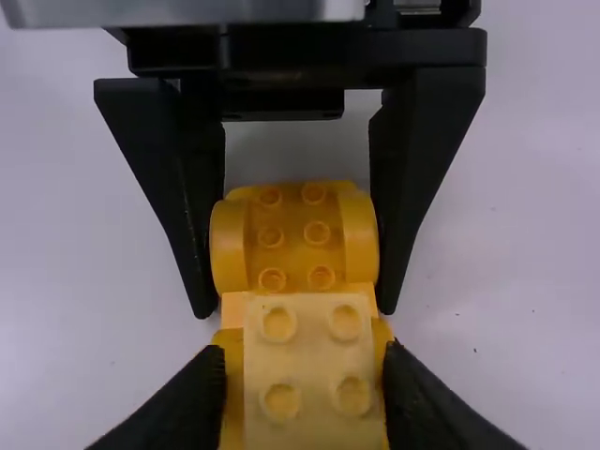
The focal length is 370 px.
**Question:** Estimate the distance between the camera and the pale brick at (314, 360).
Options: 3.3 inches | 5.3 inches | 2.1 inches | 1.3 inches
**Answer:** 3.3 inches

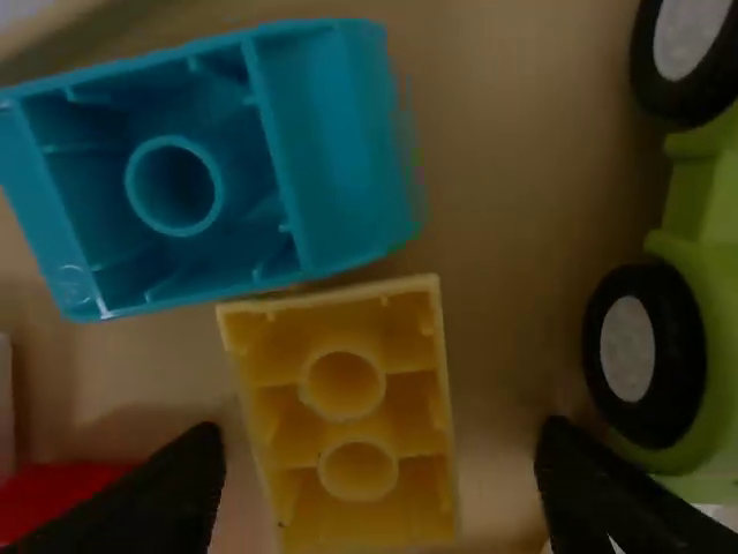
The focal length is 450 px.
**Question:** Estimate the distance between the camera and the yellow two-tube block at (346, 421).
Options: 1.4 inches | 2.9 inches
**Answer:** 2.9 inches

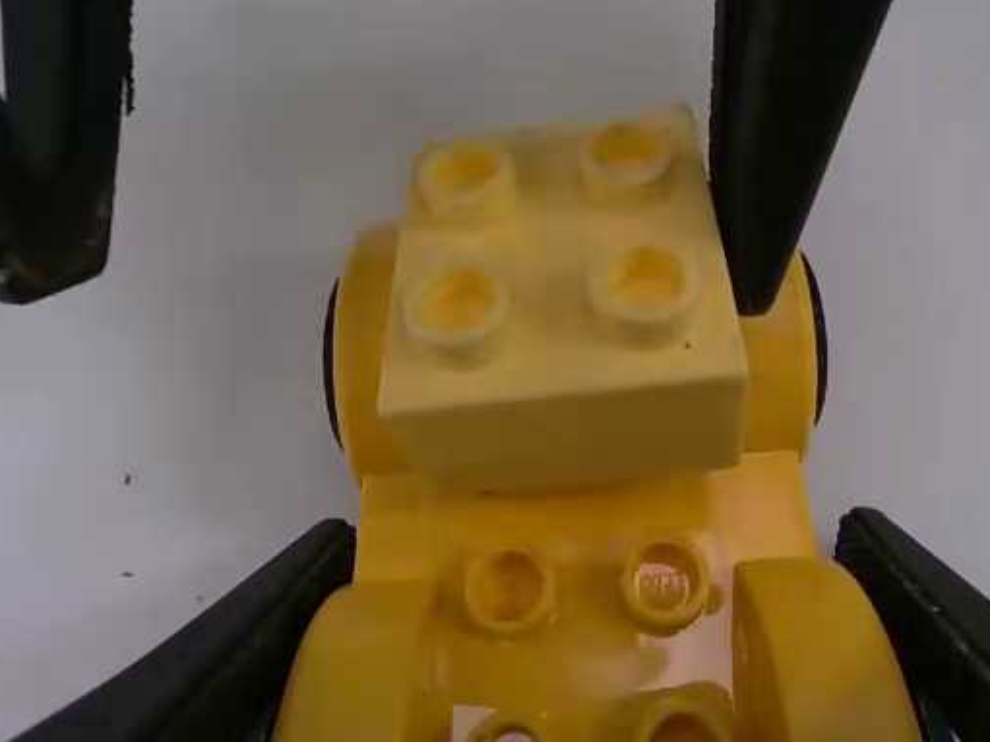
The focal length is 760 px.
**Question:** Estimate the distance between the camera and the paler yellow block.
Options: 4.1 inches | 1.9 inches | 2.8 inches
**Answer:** 2.8 inches

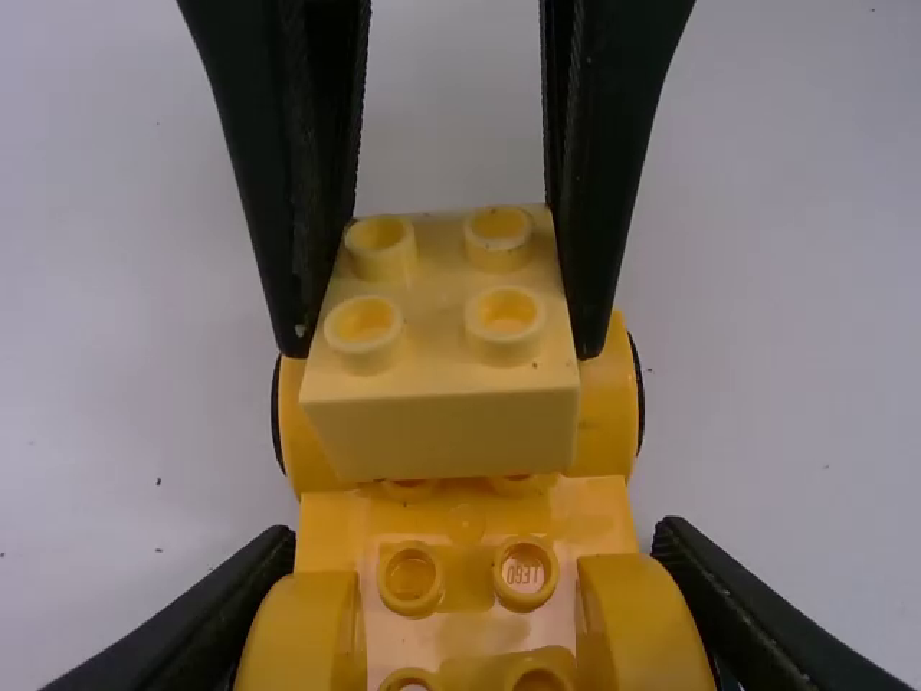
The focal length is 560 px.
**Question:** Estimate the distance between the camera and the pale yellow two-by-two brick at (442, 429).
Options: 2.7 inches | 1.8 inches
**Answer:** 2.7 inches

